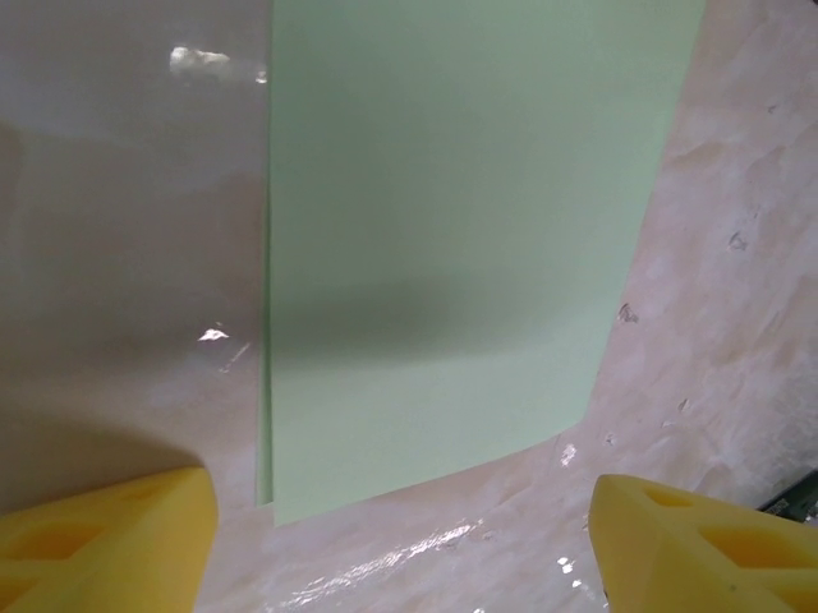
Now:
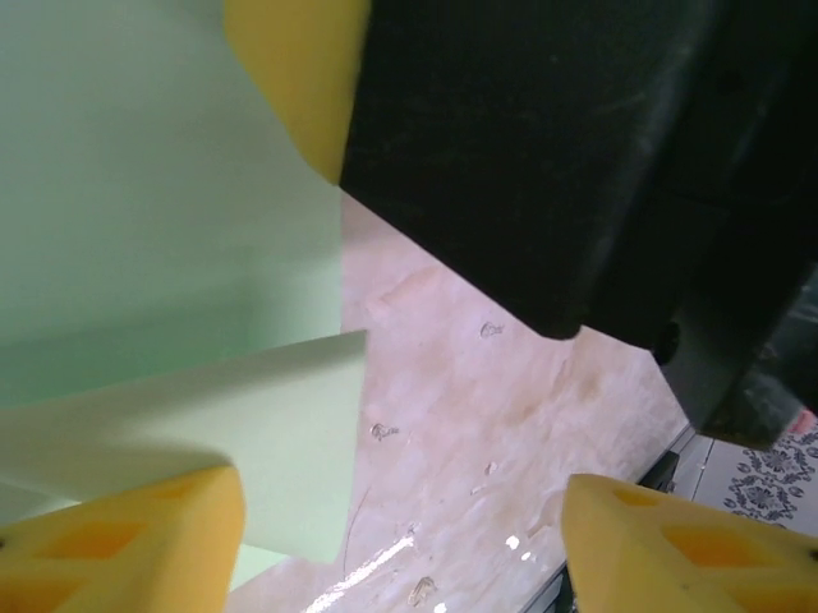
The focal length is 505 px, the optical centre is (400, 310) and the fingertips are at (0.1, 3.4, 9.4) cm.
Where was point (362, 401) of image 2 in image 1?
[630, 268]
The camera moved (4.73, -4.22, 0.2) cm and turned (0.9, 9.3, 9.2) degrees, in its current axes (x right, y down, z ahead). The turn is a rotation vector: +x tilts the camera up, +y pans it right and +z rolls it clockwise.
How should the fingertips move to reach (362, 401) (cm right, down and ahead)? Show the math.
In image 1: (630, 268)
Lens distortion: small
Without the rotation = (630, 268) rotated by (-0.9, -9.3, -9.2) degrees = (529, 250)
Parallax in x = 529 − 362 = 167 px
Pixels from centre = 529 − 400 = 129 px
Depth = (focal length × move right − pixels from centre × move ahead) ÷ parallax = (505 × 4.73 − 129 × 0.2) ÷ 167 = (2388.65 − 25.8) ÷ 167 = 2362.85 ÷ 167 = 14.1 cm
Right of the camera = (x − centre x) × depth ÷ focal length = (362 − 400) × 14.1 ÷ 505 = -1.1 cm
Down from the camera = (y − centre y) × depth ÷ focal length = (401 − 310) × 14.1 ÷ 505 = 2.5 cm
Offset = (right, down, depth) − fingertips = (-1.1, 2.5, 14.1) − (0.1, 3.4, 9.4) = (-1.2, -0.9, 4.7) cm
Between the fingers? no
